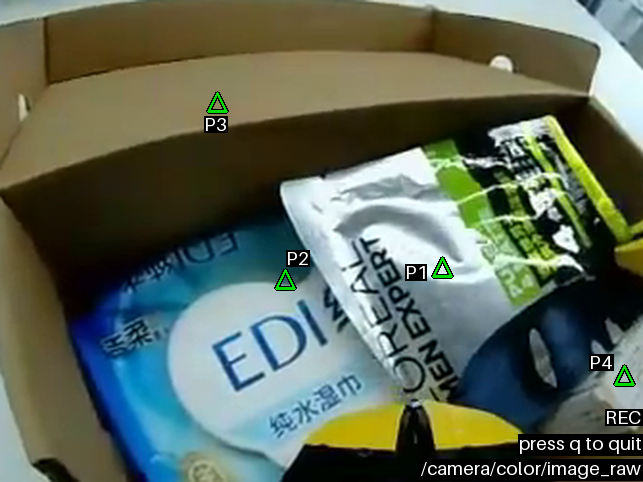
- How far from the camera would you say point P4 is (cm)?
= 12.0
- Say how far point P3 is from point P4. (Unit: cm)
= 18.0
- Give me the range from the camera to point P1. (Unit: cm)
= 13.7
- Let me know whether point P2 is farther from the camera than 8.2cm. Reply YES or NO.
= YES.
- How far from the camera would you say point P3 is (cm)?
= 12.3
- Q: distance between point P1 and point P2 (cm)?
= 5.5
